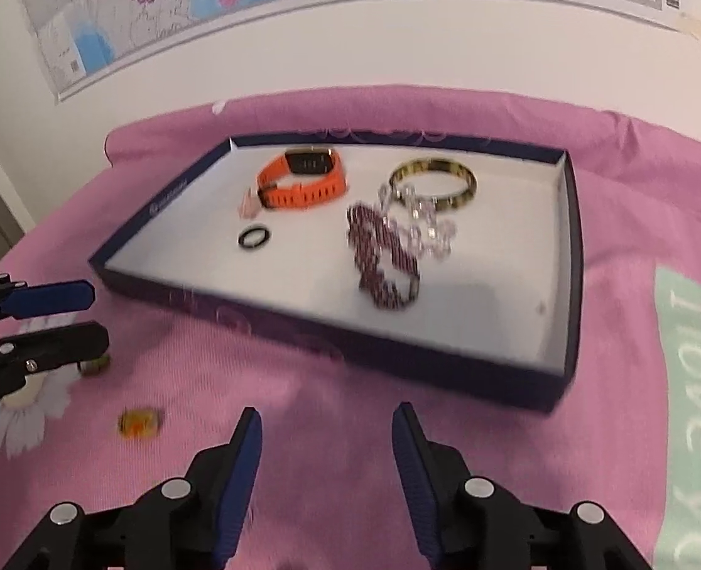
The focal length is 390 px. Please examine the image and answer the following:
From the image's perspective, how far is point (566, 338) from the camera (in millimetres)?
141

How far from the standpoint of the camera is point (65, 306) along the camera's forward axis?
0.178m

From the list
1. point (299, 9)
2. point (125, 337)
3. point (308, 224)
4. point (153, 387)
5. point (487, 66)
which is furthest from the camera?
point (299, 9)

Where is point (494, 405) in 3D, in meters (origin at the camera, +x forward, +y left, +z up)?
(0.145, -0.060, -0.048)

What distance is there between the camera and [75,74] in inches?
18.91

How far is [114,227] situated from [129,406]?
233mm

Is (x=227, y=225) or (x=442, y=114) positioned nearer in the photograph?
(x=227, y=225)

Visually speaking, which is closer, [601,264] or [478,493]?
[478,493]

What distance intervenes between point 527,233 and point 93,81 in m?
0.675

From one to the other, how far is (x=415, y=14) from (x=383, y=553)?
0.379m

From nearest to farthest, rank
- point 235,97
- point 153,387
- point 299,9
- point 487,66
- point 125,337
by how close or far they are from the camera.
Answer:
point 153,387 → point 125,337 → point 487,66 → point 299,9 → point 235,97

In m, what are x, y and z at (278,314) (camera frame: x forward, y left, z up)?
(0.164, 0.031, -0.013)

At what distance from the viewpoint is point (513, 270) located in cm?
19.7

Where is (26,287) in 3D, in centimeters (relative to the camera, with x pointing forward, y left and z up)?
(16.1, 18.2, 0.4)

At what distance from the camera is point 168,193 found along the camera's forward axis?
0.952ft

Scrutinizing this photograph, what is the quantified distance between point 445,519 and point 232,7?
0.466 meters

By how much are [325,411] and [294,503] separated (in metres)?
0.042

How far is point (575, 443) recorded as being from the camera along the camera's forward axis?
0.410 feet

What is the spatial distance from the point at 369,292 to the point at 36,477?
0.723 ft

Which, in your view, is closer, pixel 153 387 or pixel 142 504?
pixel 142 504

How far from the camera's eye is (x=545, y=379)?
0.120 m

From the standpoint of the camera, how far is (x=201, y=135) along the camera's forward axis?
0.442 metres

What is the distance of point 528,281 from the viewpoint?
0.190 meters
